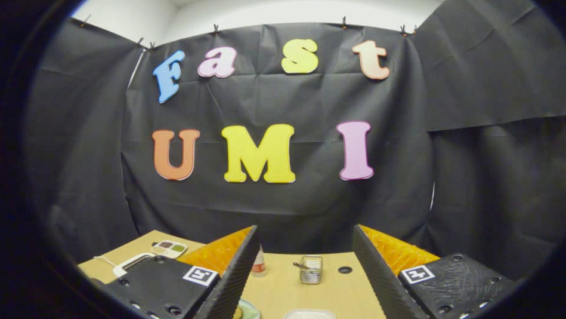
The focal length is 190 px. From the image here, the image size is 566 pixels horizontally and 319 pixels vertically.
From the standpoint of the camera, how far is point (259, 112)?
923mm

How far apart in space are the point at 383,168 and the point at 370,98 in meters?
0.408

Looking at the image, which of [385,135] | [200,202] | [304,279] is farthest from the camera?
[200,202]

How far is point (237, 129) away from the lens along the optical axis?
935 millimetres

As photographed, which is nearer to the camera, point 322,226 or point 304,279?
point 304,279

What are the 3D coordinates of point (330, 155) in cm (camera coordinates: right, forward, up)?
(22.1, 88.8, 2.3)

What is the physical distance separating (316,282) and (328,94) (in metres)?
0.947

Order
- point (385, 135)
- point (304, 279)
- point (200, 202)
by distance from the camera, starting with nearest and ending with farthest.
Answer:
point (304, 279), point (385, 135), point (200, 202)

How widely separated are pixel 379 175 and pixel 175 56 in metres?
1.500

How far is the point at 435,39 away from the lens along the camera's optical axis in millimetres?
497

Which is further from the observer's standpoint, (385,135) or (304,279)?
(385,135)

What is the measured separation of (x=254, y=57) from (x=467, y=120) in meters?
1.099

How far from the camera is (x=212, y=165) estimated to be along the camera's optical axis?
3.120 feet

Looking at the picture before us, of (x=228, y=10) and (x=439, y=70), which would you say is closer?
(x=439, y=70)

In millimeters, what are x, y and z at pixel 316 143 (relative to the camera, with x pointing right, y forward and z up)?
(158, 903, 89)

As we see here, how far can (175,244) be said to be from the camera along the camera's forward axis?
755 mm

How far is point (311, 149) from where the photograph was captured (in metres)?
0.907

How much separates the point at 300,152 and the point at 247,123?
1.017ft

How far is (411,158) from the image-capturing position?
806 mm

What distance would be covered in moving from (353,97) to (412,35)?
64.0 cm

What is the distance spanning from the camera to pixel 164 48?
0.955m

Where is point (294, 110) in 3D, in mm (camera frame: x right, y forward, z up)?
(55, 911, 271)

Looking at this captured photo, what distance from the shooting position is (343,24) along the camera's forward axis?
2.722 feet
